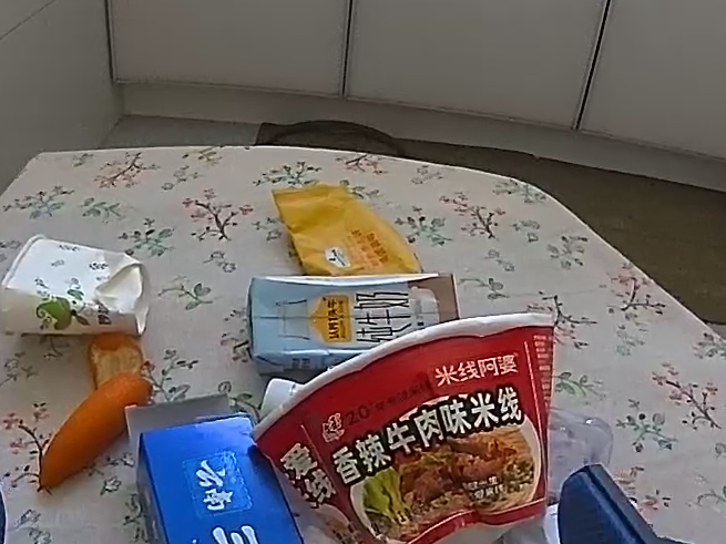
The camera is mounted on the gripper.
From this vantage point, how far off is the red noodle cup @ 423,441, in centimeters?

approx. 26.8 cm

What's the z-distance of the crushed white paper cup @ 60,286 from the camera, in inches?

approx. 15.6 in

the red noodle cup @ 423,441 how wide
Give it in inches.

approx. 4.7 in

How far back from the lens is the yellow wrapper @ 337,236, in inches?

approx. 18.2 in

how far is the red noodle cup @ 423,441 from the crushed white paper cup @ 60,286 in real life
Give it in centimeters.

approx. 23.9 cm

